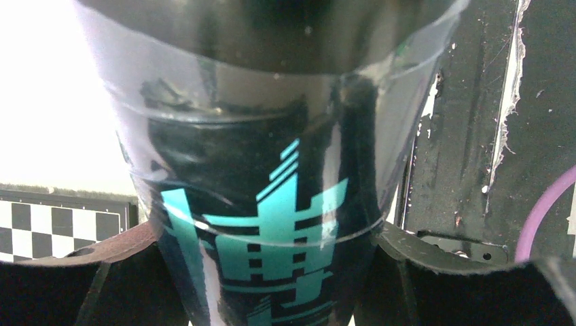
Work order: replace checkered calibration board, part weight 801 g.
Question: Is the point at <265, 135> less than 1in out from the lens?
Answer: nope

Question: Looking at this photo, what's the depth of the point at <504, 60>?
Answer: As far as I can tell, the point at <504, 60> is 9.3in from the camera.

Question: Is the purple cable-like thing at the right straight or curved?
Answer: Curved

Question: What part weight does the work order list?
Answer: 801 g

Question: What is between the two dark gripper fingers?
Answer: A dark cup-shaped object with teal markings is between them.

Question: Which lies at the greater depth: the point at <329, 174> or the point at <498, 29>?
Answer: Between the point at <498, 29> and the point at <329, 174>, the one that lies farther from the camera is the point at <498, 29>.

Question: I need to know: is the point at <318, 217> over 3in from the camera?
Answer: nope

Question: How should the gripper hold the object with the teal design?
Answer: Gently but firmly, without squeezing hard

